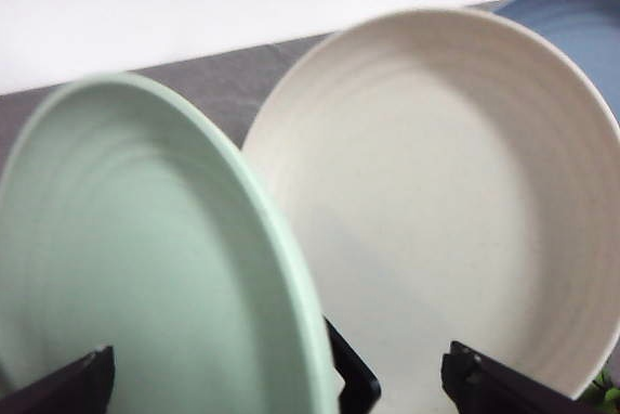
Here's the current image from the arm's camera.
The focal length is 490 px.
Input: To centre the light blue plate located at 582,27 in the next shot, should the wrist yaw right or left?
Output: right
Input: To move the light blue plate located at 582,27 toward the frame edge it is already nearest, should the wrist yaw right or left?
Output: left
